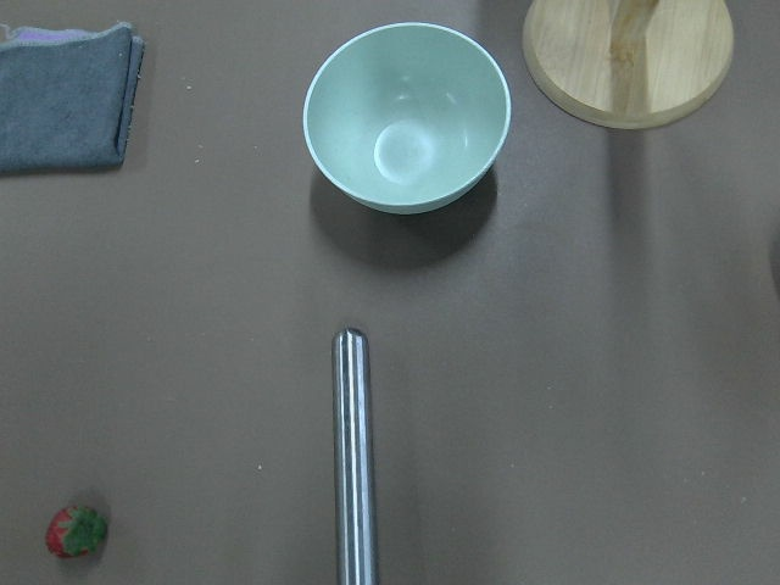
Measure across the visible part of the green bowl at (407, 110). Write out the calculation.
True span ≈ 13.1 cm
Opposite edges: (337, 185), (478, 44)
Apparent span = √((478 - 337)² + (185 - 44)²) = 199 px
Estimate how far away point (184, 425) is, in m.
0.38
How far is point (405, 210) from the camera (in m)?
0.36
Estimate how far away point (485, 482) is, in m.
0.35
